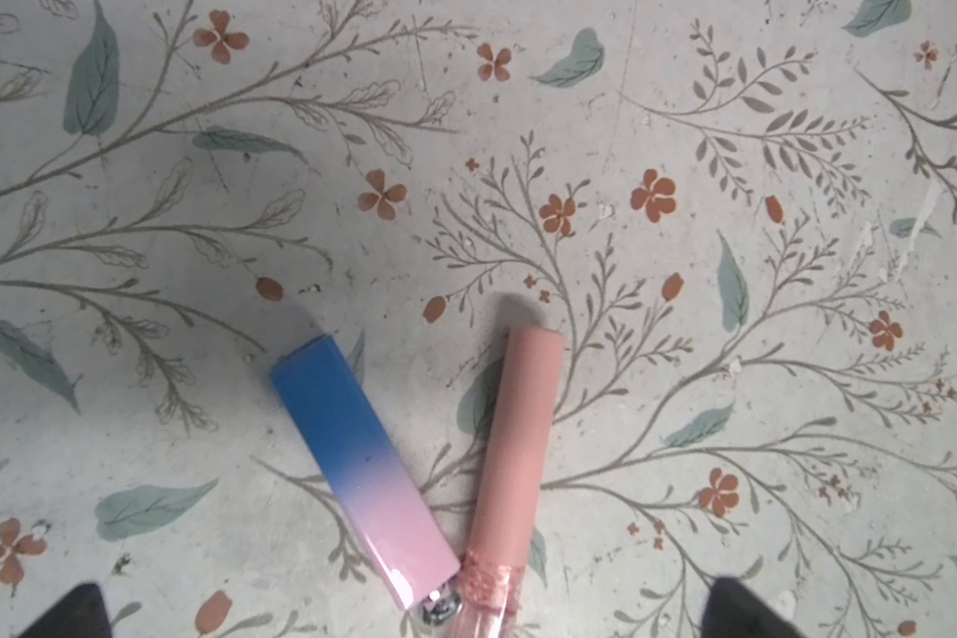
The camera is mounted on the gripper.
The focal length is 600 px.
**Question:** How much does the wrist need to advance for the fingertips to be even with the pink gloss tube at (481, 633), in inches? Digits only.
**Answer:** 1.8

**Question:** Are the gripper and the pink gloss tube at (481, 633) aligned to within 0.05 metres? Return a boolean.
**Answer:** false

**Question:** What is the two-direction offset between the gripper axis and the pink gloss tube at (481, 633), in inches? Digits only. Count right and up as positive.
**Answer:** 0.9, -2.9

